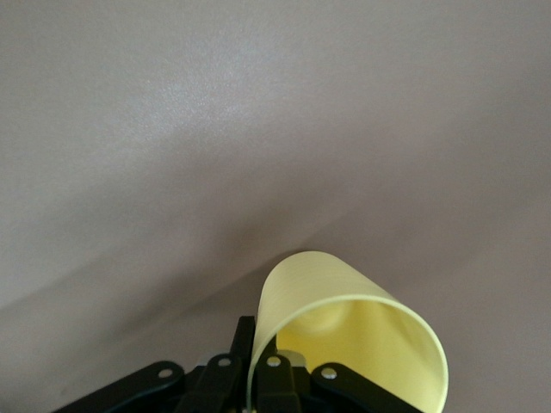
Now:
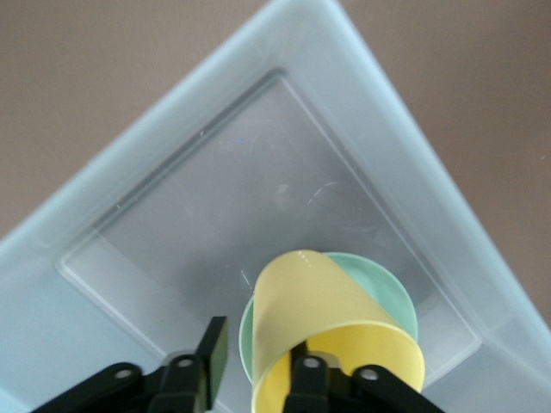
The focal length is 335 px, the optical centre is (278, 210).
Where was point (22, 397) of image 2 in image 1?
out of view
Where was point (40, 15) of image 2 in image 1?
out of view
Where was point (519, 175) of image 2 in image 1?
out of view
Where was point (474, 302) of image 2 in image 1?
out of view
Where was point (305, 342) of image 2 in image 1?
on the gripper
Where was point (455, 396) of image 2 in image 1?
out of view
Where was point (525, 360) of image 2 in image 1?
out of view
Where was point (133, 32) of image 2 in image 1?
out of view
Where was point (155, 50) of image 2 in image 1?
out of view
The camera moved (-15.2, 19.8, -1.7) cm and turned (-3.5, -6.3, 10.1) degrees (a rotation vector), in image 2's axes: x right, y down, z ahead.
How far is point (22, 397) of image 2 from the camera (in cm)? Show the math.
In image 1: out of view, so can't triangulate
Depth by eye ≈ 26.8 cm
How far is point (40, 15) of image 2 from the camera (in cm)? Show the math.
In image 1: out of view, so can't triangulate
Depth by eye ≈ 20.5 cm
